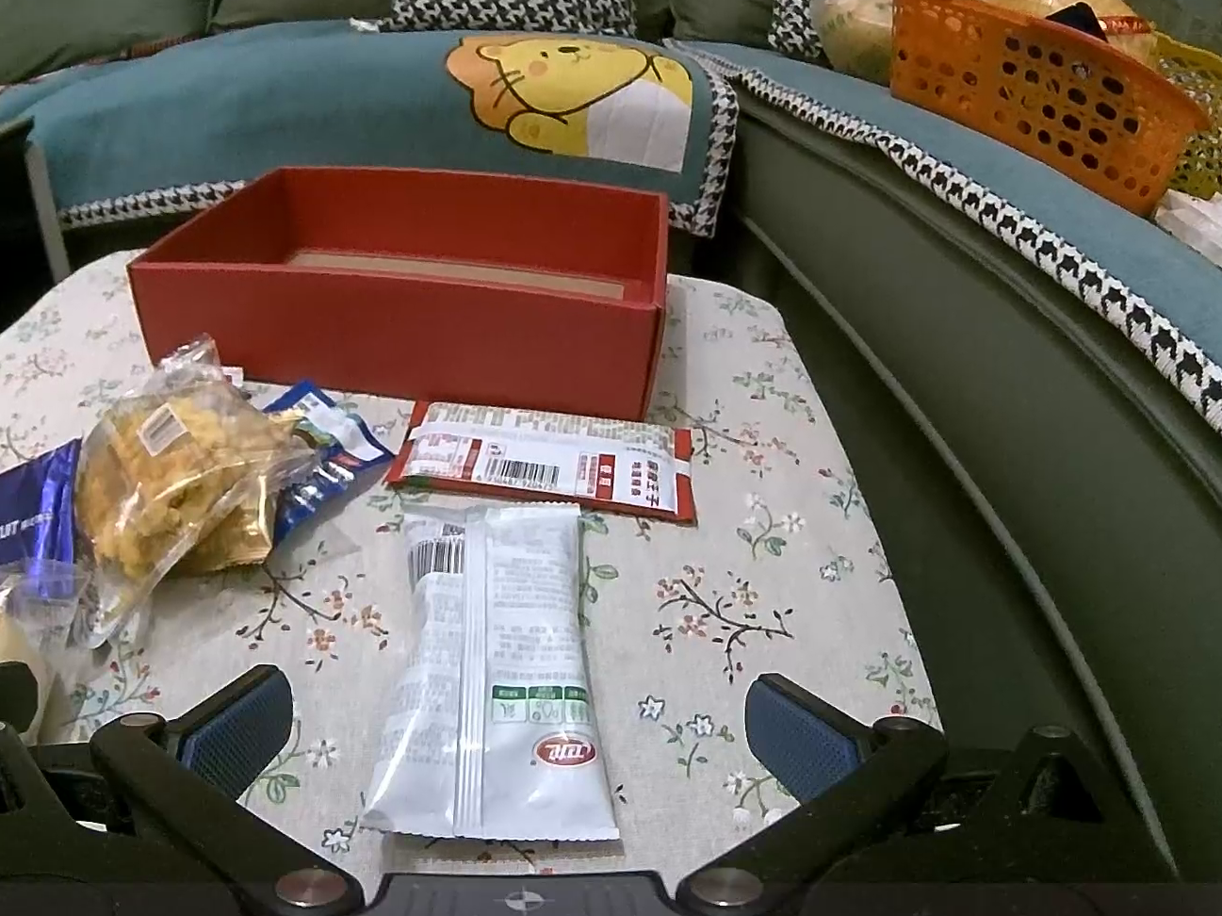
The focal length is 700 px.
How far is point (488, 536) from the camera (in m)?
0.258
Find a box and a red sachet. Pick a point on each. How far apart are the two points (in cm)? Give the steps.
Box: at (399, 324), depth ≈ 32.2 cm
Red sachet: at (545, 461), depth ≈ 30.6 cm
Offset in the image plane ≈ 9.6 cm
Depth offset = 32.2 − 30.6 = 1.6 cm
Total distance = √(offset in the image plane² + depth offset²) = √(9.6² + 1.6²) = 9.7 cm
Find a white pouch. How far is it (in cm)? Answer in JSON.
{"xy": [493, 663], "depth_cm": 21.7}
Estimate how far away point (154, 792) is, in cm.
6.8
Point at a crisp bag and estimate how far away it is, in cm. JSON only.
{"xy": [182, 466], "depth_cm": 23.7}
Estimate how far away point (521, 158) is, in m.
0.584
